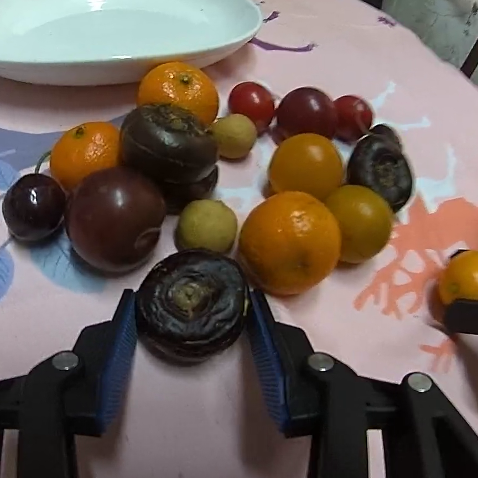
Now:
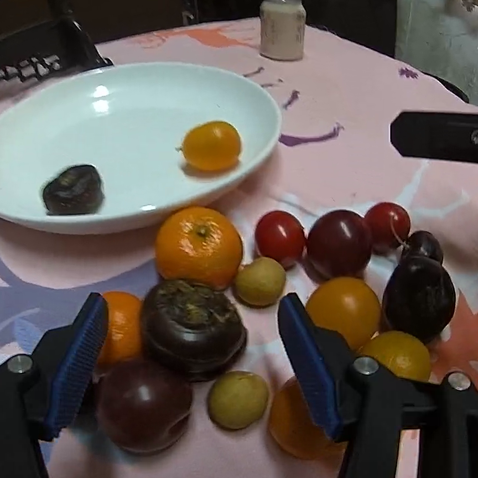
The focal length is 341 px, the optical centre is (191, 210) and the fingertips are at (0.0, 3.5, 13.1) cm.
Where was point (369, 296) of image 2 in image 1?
[334, 154]
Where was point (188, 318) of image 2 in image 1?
[170, 124]
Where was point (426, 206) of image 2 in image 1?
[389, 119]
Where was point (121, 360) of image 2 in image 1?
[97, 171]
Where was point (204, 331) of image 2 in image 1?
[185, 136]
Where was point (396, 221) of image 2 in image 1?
[361, 111]
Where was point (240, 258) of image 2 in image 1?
[216, 110]
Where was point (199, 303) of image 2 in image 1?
[181, 117]
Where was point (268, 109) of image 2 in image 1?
[250, 12]
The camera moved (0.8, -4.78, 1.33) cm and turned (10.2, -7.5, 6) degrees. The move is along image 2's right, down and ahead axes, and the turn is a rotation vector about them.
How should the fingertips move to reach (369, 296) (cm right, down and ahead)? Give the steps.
In image 1: (334, 154)
Lens distortion: too large to triangulate
Estimated depth ≈ 13.3 cm
Right of the camera ≈ 7.9 cm
Down from the camera ≈ 3.8 cm
Offset = (right, down, depth) − fingertips = (7.9, 3.8, 13.3) − (0.0, 3.5, 13.1) = (7.9, 0.3, 0.2) cm
Between the fingers? no
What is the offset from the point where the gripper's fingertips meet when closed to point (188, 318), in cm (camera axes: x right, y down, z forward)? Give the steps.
In image 1: (170, 124)
Lens distortion: small
Corrected for the turn = (170, 124) rotated by (-10.2, 7.5, -6) degrees = (209, 187)
Disparity in y = 187 − 318 = -131 px
Pixels from centre = 187 − 210 = -23 px
Depth = (focal length × move down − pixels from centre × move ahead) ÷ disparity = (341 × (-4.78) − (-23) × 1.33) ÷ (-131) = (-1629.98 − (-30.59)) ÷ (-131) = -1599.39 ÷ (-131) = 12.2 cm
Right of the camera = (x − centre x) × depth ÷ focal length = (188 − 191) × 12.2 ÷ 341 = -0.1 cm
Down from the camera = (y − centre y) × depth ÷ focal length = (318 − 210) × 12.2 ÷ 341 = 3.9 cm
Offset = (right, down, depth) − fingertips = (-0.1, 3.9, 12.2) − (0.0, 3.5, 13.1) = (-0.1, 0.4, -0.9) cm
Between the fingers? yes
